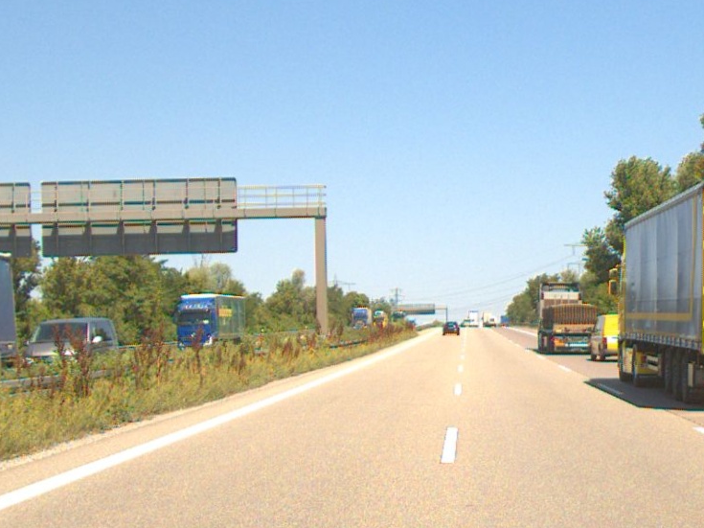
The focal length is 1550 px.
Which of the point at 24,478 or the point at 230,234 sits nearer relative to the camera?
the point at 24,478

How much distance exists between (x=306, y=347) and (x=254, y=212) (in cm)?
2169

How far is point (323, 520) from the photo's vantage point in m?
12.6

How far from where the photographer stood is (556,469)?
16.7 m

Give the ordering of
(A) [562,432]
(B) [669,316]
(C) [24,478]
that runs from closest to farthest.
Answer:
(C) [24,478] < (A) [562,432] < (B) [669,316]

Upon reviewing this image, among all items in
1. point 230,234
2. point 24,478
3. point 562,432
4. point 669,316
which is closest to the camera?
point 24,478

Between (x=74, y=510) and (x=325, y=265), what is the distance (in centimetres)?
6255

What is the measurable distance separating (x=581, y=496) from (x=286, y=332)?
128 ft

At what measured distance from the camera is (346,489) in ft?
48.8

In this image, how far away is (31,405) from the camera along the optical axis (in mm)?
22282

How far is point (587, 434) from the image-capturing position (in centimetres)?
2177

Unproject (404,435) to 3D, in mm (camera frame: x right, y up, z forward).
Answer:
(745, -2307, 21875)

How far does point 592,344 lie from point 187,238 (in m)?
20.7

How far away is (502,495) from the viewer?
1409cm

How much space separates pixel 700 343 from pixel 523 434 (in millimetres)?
7829

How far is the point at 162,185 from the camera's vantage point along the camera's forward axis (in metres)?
78.0

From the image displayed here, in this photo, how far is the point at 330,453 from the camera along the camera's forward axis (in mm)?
19152

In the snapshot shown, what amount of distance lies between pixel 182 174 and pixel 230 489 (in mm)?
63697

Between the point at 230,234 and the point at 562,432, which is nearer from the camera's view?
the point at 562,432

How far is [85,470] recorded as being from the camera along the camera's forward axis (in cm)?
1734

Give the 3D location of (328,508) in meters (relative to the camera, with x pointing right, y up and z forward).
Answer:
(-0.20, -2.00, 13.33)

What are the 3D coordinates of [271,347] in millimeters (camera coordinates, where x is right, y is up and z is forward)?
(-2396, -2408, 47507)
